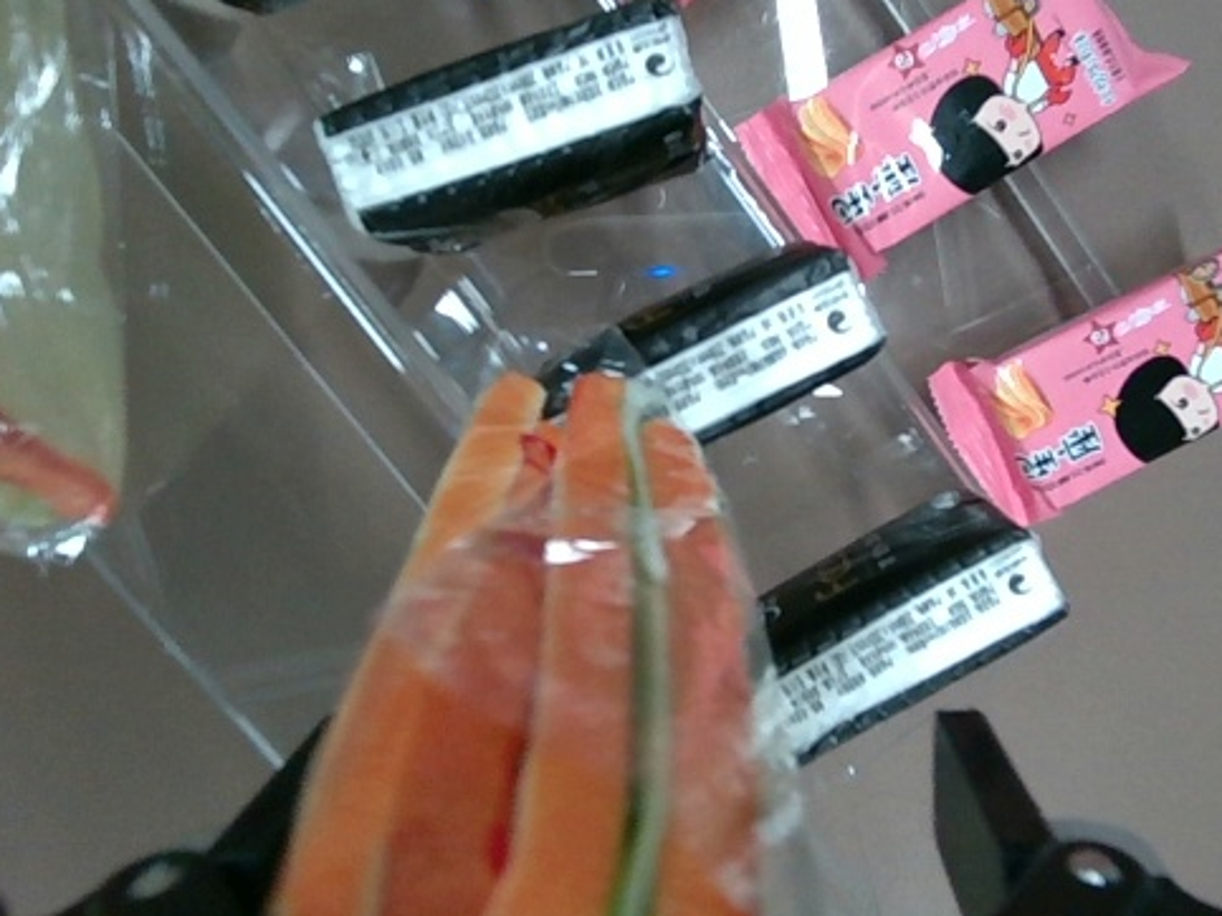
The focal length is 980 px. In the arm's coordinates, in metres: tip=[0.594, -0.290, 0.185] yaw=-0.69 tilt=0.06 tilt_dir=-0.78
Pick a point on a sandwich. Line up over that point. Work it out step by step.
Sandwich: at (552, 719)
Where the gripper would land: (670, 468)
Gap right in the image: about -0.012 m
Gap up in the image: about 0.022 m, after correcting for the viewing angle (in raw pixels, the point is below the landing spot)
Image right, in the arm's axes = (cos(yaw), sin(yaw)) = (cos(-0.69), sin(-0.69)) = (0.771, -0.637)
Image up, in the arm's axes = (-sin(yaw), cos(yaw)) = (0.637, 0.771)
Move = gap right * image right + gap up * image up = -0.012 * (0.771, -0.637) + 0.022 * (0.637, 0.771) = (0.005, 0.025) m
Goal = tip + move = (0.594, -0.290) + (0.005, 0.025) = (0.599, -0.265) m
Length of the move = sqrt(0.005^2 + 0.025^2) = 0.025 m
Already lined up (within 0.02 m)? 0.025 >= 0.02, so no
